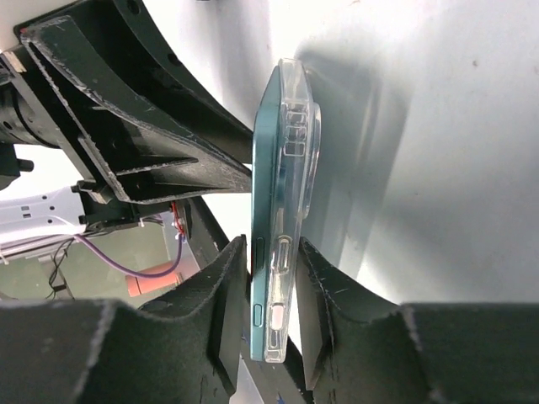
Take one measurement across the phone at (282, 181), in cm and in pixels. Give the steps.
Physical size ≈ 13.5 cm
Opposite edges: (268, 361), (293, 60)
Size in the image = √((293 − 268)² + (361 − 60)²) = 302 px
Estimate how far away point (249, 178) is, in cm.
18.0
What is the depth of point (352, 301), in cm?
7.6
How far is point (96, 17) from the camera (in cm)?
16.7
